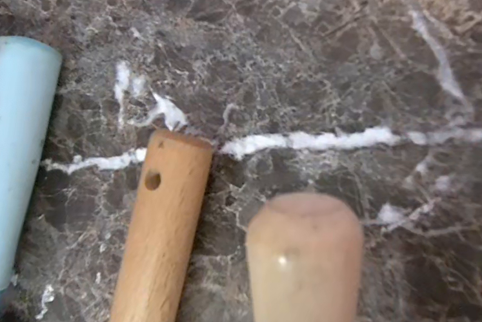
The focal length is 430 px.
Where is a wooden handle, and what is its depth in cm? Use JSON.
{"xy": [160, 227], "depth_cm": 14.7}
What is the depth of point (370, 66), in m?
0.152
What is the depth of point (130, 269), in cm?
15.0
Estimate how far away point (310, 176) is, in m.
0.155
